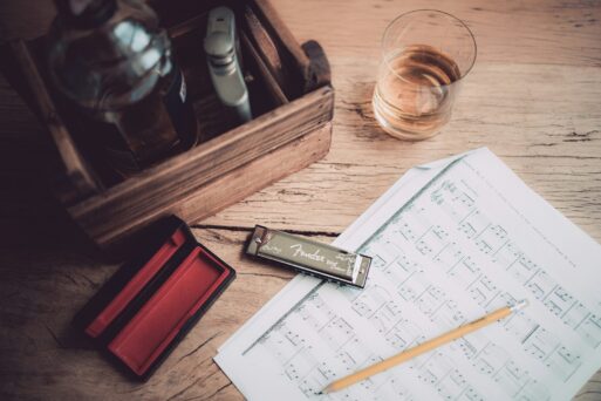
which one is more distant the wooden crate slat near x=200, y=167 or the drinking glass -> the drinking glass
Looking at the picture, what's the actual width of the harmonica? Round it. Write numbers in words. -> three centimetres
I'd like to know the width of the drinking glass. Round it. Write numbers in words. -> seven centimetres
